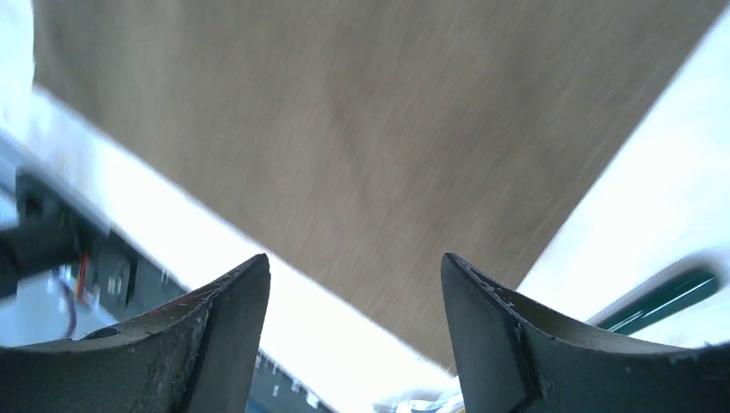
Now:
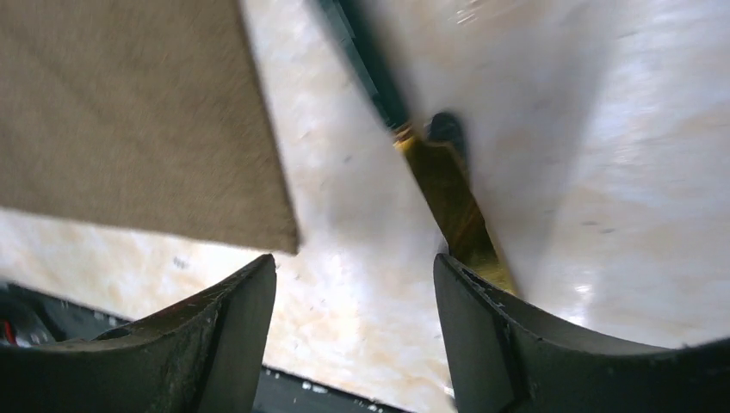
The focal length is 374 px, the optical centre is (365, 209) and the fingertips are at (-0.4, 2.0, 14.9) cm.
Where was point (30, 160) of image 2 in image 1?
[264, 199]
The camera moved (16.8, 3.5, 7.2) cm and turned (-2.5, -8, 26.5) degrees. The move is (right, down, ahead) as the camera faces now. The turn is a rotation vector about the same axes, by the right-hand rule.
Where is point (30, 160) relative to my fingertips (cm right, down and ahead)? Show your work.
Match in image 1: (264, 199)
Lens distortion: small
Corrected for the turn = (264, 199) rotated by (2.5, 8, -26.5) degrees = (319, 217)
Parallax in x = 319 - 30 = 289 px
Pixels from centre = 319 - 365 = -46 px
Depth = (focal length * move right - pixels from centre * move ahead) / parallax = (374 * 16.8 - (-46) * 7.2) / 289 = (6283.2 - (-331.2)) / 289 = 6614.4 / 289 = 22.9 cm
Right of the camera: about -20.9 cm
Down from the camera: about -3.0 cm
Offset = (right, down, depth) - fingertips = (-20.9, -3.0, 22.9) - (-0.4, 2.0, 14.9) = (-20.5, -5.0, 8.0) cm
Would closing now pinch that exact spot? no
